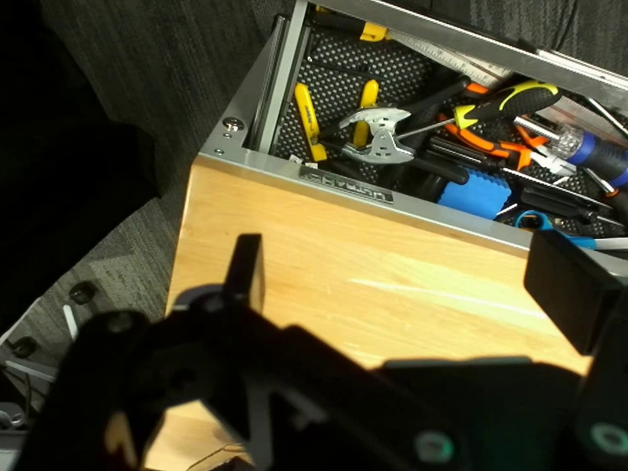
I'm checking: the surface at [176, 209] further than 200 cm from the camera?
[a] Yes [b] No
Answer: b
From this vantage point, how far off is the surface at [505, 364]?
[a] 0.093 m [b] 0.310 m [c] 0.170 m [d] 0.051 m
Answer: a
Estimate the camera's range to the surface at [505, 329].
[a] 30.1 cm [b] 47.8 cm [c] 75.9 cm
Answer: b
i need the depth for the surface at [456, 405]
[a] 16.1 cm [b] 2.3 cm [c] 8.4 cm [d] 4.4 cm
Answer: c
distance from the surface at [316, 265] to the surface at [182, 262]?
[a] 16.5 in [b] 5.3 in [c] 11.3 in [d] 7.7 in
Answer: b
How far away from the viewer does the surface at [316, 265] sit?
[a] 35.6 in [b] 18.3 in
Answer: b
